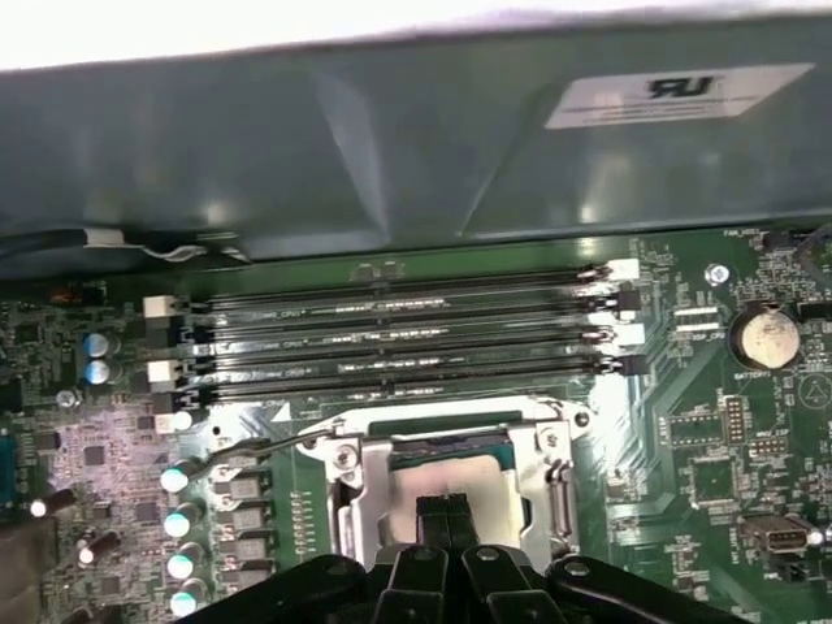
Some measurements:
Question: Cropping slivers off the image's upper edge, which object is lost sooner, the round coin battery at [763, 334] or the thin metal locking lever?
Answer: The round coin battery.

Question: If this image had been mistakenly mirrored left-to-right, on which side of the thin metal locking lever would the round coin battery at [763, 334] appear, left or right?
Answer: Left.

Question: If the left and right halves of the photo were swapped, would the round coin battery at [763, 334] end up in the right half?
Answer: No.

